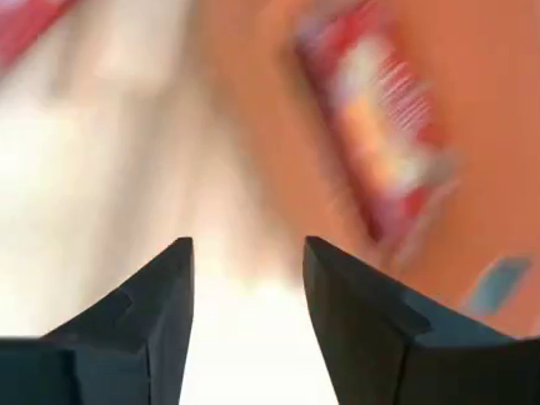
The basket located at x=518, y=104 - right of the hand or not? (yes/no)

Yes

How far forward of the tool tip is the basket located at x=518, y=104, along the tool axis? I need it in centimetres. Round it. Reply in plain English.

I'd say 18cm.

